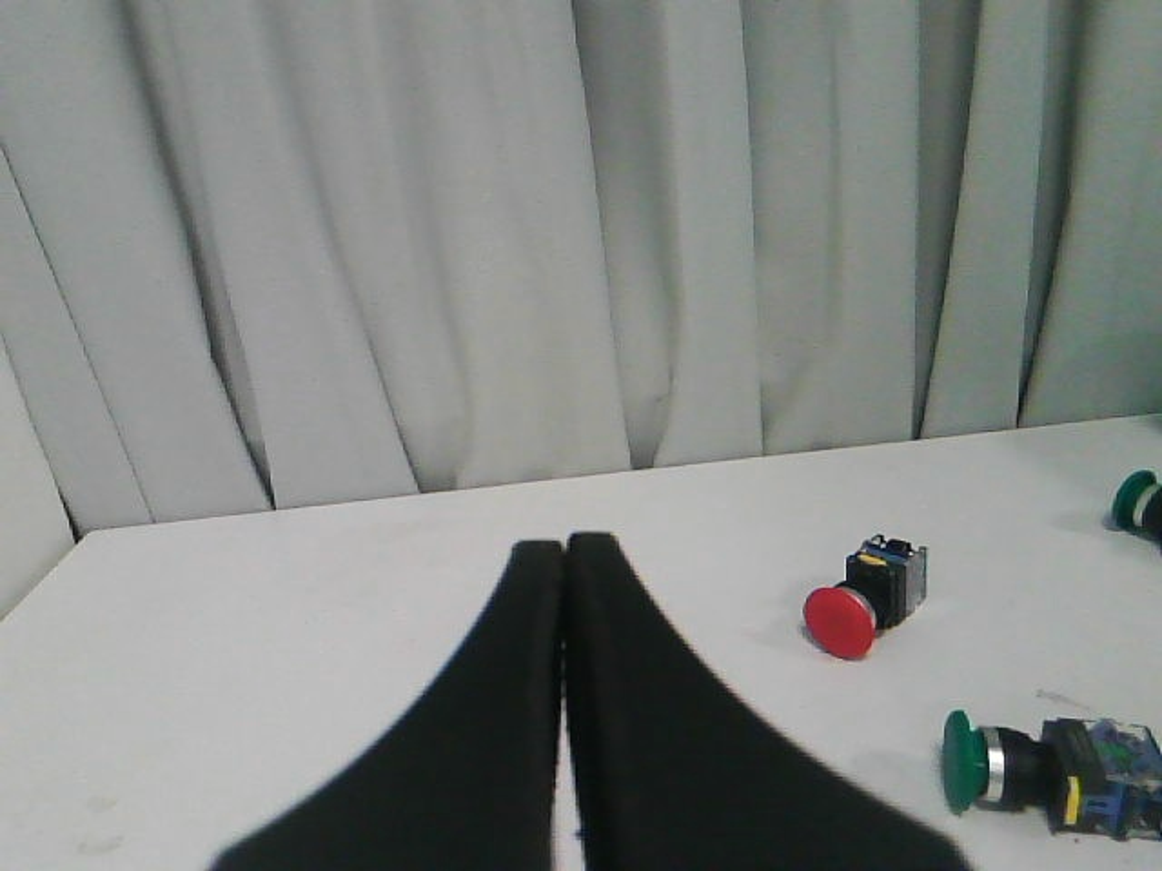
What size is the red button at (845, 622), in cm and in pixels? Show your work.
True size: about 3.8 cm
Opposite edges: (807, 622), (874, 622)
Size in pixels = 874 - 807 = 67 px
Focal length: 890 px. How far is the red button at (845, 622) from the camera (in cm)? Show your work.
Distance from the camera = focal length * true size / size in pixels = 890 * 3.8 / 67 = 50.5 cm
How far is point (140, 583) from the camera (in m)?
0.641
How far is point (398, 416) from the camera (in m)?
0.692
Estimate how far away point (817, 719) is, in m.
0.452
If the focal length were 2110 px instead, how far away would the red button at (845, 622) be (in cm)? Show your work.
Distance from the camera = focal length * true size / size in pixels = 2110 * 3.8 / 67 = 119.7 cm
